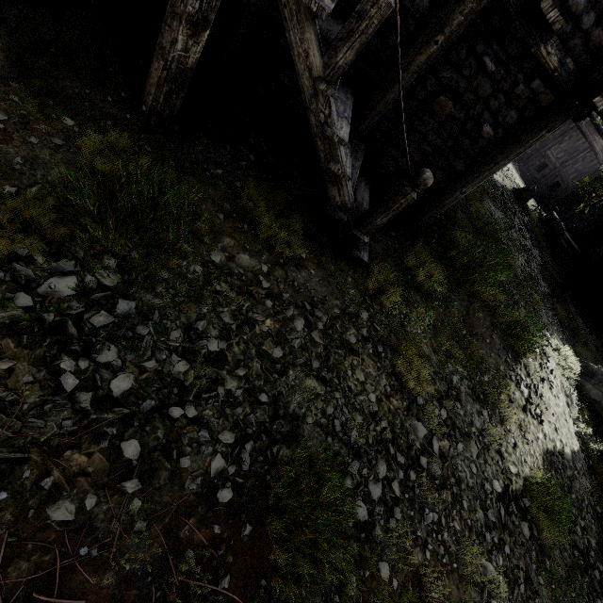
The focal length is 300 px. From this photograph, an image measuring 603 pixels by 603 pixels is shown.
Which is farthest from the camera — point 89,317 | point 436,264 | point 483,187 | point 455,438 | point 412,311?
point 483,187

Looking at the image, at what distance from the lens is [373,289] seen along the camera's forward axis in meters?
5.53

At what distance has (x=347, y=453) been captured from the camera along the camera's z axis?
3.68 metres

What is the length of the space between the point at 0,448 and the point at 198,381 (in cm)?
140

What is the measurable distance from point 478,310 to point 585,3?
5317mm

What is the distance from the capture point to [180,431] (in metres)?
2.70

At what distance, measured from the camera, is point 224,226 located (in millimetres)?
4098

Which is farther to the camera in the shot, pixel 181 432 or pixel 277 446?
pixel 277 446

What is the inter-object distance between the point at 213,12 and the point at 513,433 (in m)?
8.46

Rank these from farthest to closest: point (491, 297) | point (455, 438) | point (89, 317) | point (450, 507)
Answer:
point (491, 297)
point (455, 438)
point (450, 507)
point (89, 317)

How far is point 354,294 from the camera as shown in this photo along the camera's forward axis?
5223 mm

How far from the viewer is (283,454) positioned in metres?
3.18

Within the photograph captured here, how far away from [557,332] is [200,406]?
13.2 metres

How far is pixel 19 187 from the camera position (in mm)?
2779

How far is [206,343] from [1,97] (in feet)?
10.6

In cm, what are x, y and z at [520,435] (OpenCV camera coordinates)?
(458, 281, 630)

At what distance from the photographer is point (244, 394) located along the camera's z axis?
322 centimetres

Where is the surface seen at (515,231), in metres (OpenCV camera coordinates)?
(9.46, -3.10, 13.30)

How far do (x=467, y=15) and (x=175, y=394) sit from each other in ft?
20.8

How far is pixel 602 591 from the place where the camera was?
600 centimetres

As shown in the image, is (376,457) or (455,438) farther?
(455,438)

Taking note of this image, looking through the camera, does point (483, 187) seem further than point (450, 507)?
Yes

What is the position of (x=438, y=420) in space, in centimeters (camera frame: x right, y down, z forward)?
(224, 195, 493)
